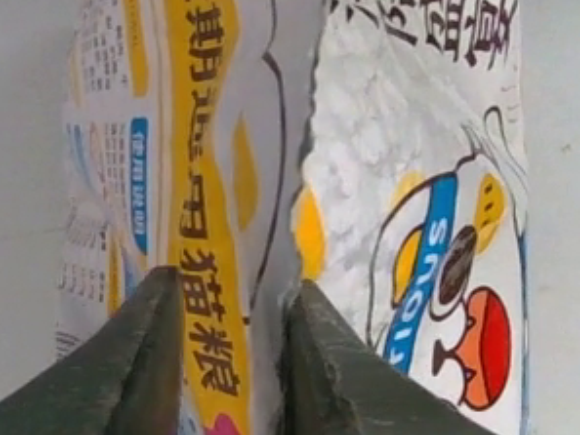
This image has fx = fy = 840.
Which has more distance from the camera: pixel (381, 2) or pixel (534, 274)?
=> pixel (534, 274)
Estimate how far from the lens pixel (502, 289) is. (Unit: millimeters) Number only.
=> 252
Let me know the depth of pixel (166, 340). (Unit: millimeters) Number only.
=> 117
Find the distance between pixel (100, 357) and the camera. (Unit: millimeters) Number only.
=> 103
